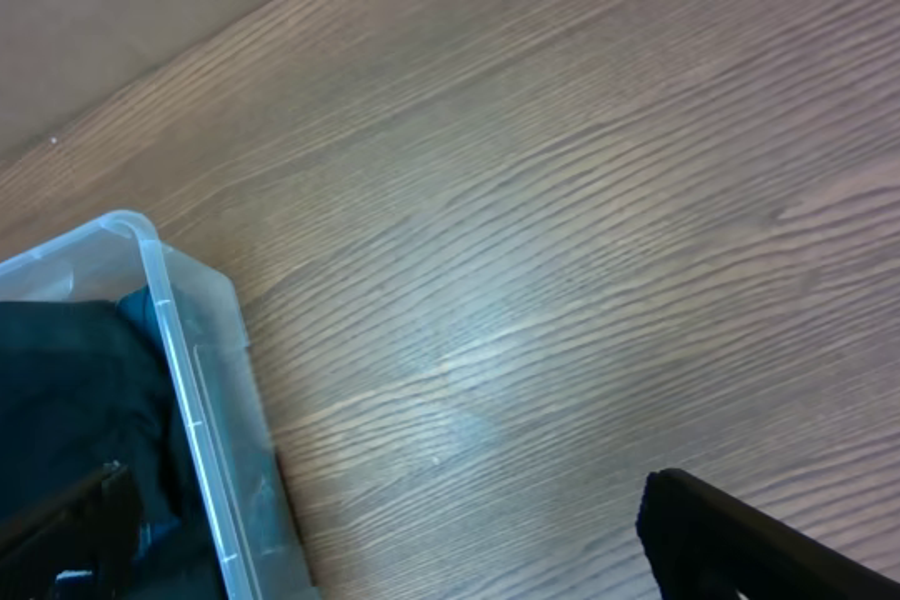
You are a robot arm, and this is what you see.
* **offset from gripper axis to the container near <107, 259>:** left by 21 centimeters, down by 7 centimeters
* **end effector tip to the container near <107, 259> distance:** 37 centimeters
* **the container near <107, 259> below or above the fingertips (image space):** above
